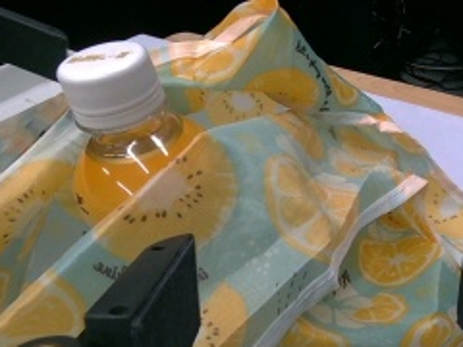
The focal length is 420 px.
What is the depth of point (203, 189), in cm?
14.3
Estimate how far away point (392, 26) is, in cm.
174.5
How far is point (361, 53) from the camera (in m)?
1.618
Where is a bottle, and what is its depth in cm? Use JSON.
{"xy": [107, 74], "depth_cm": 12.4}
